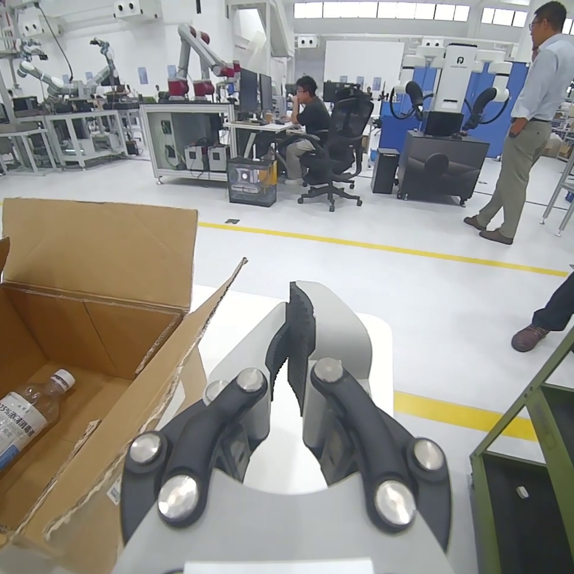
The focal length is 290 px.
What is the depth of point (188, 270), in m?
0.335
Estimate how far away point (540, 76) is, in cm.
148.2
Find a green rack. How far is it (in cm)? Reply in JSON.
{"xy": [549, 548], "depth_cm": 63.1}
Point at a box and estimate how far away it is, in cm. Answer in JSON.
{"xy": [92, 294], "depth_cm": 36.7}
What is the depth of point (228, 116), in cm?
282.4
